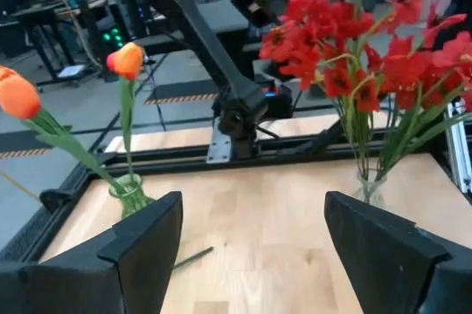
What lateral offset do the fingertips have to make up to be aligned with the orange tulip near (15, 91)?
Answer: left 8.0 inches
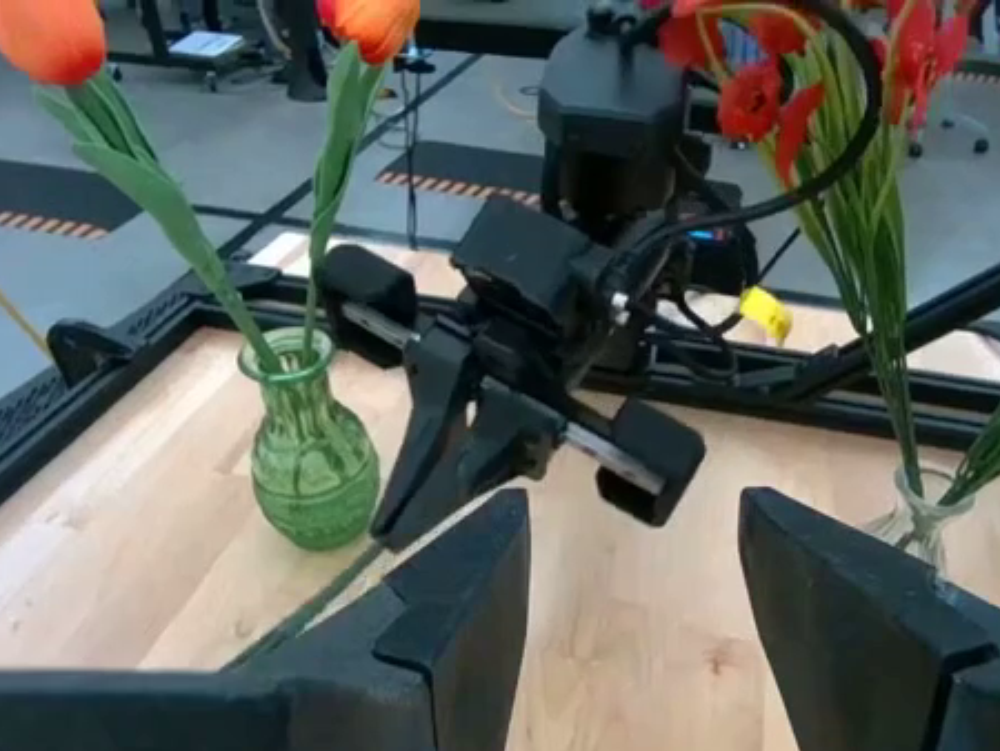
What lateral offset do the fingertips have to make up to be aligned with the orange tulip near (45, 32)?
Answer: left 6.9 inches
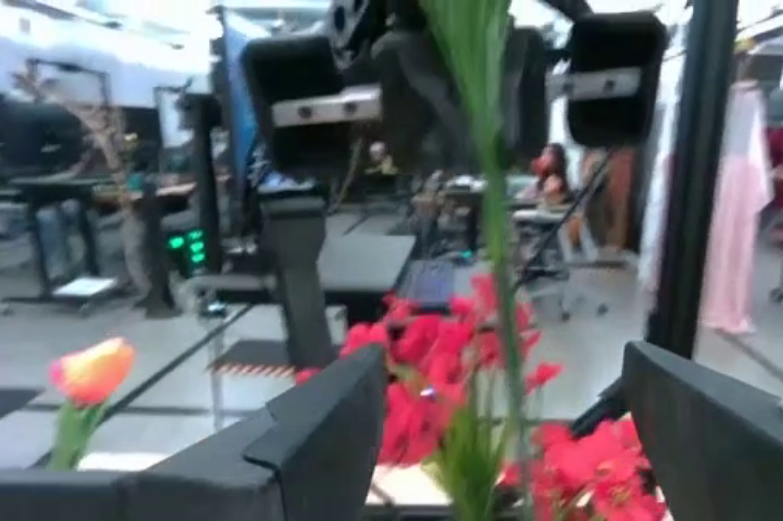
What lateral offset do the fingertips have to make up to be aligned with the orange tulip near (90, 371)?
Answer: left 9.8 inches
